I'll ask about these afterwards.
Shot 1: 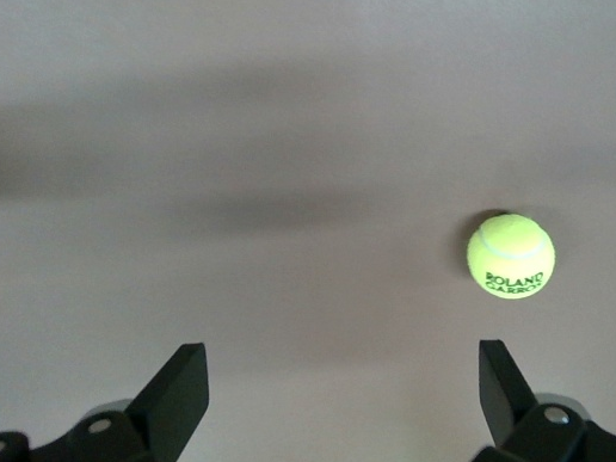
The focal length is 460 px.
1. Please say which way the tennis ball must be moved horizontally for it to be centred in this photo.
left
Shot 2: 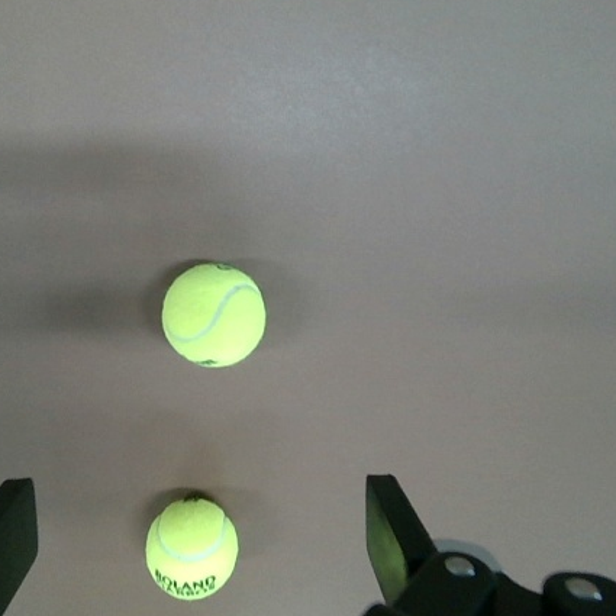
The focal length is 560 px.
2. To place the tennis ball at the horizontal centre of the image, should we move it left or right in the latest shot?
right
